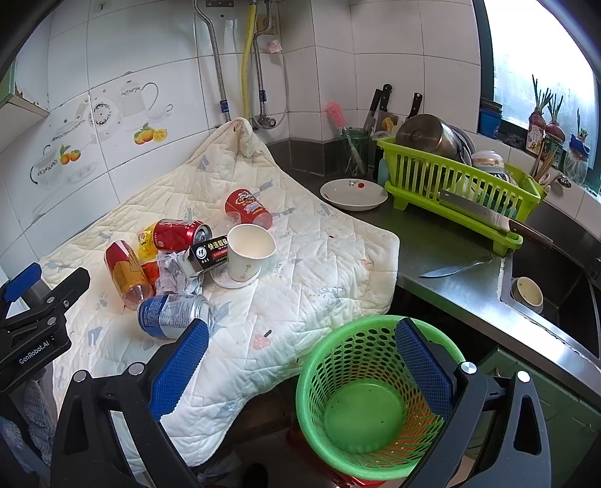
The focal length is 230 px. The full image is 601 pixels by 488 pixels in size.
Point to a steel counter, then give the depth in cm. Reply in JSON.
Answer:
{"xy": [451, 263], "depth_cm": 40.3}

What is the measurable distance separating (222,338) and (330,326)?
0.189m

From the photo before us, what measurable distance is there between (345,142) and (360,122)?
0.610 ft

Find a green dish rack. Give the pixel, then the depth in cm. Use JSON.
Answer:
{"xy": [427, 201], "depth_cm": 48.0}

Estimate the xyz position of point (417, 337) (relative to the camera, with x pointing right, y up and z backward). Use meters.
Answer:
(0.054, -0.037, -0.091)

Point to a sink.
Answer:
(556, 297)

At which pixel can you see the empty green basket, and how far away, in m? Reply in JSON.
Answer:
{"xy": [368, 405], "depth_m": 0.435}

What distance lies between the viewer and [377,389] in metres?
0.464

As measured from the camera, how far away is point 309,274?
39.8 cm

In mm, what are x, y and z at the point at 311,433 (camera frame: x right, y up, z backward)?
(15, -227, -232)

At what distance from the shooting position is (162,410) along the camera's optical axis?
0.201 feet

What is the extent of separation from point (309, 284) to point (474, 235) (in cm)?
45.1

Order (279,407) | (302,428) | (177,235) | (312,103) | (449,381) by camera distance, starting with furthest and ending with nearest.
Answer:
(279,407), (312,103), (177,235), (302,428), (449,381)

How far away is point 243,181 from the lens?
2.021 feet

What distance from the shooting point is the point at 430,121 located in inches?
16.74

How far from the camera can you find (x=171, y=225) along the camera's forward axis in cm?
36.7

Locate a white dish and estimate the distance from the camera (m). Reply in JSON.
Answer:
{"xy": [353, 193], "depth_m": 0.638}

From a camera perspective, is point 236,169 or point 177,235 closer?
point 177,235

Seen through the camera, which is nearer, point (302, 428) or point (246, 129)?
point (302, 428)

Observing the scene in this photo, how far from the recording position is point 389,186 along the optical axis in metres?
0.545

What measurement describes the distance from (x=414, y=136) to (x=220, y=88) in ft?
1.814

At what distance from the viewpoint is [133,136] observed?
1.432 ft
